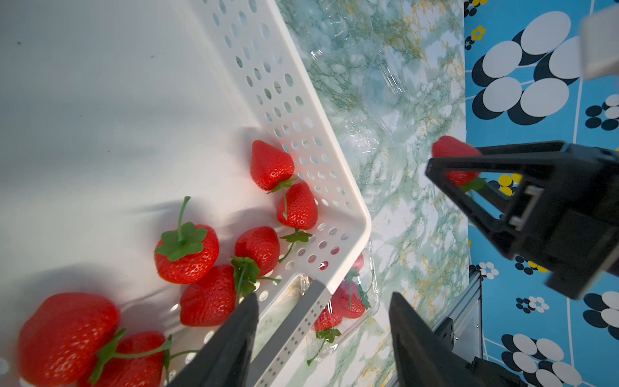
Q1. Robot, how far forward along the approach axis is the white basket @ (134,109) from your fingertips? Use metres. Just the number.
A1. 0.095

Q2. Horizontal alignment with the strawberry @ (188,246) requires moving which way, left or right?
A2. left

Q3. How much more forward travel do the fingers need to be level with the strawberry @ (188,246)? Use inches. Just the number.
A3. 2.0

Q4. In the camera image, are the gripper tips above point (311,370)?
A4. yes

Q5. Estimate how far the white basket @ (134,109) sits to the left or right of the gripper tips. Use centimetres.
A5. 13.0 to the left

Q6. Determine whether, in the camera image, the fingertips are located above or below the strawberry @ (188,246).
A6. below

